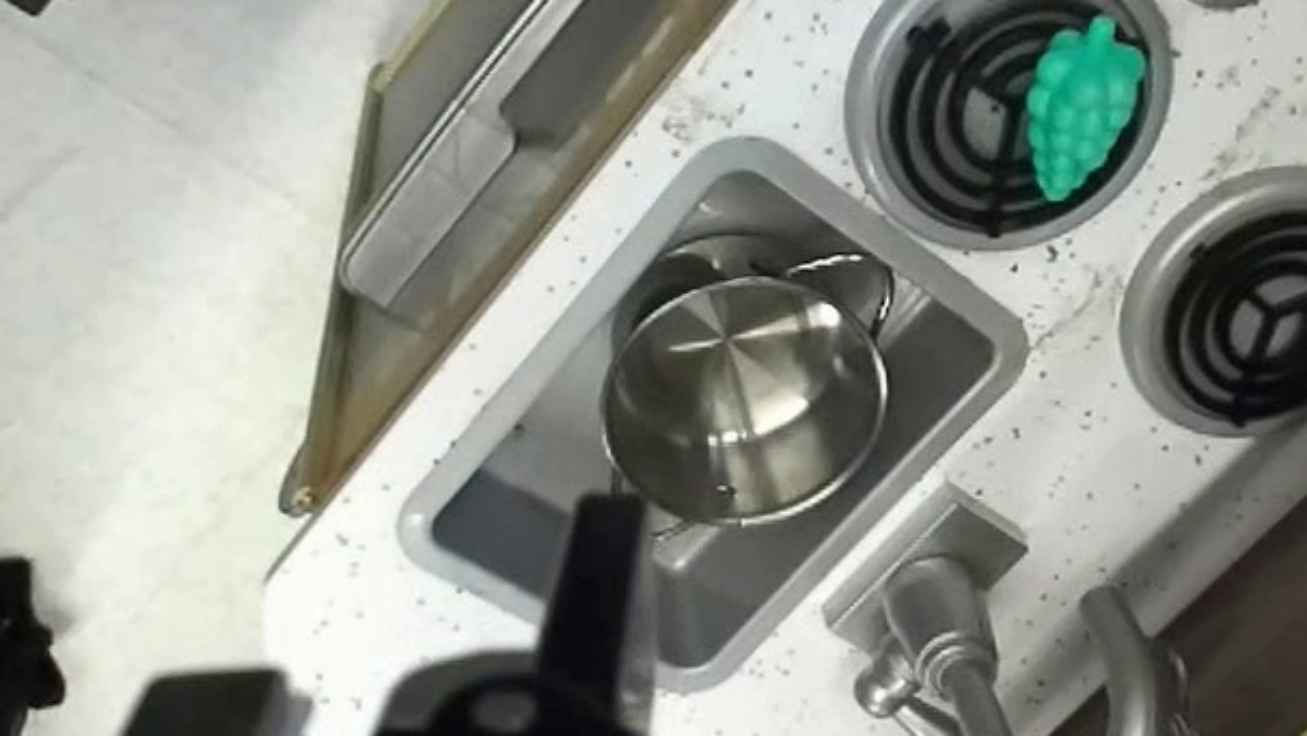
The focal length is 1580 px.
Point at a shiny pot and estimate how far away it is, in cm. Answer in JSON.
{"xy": [743, 402], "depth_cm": 72.0}
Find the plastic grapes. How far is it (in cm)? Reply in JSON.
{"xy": [1081, 106], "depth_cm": 63.3}
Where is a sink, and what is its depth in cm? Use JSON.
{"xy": [514, 488], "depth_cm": 72.2}
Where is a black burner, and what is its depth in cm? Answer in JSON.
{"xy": [945, 113], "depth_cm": 63.2}
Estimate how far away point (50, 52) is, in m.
1.120
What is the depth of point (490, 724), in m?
0.114
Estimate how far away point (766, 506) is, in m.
0.738
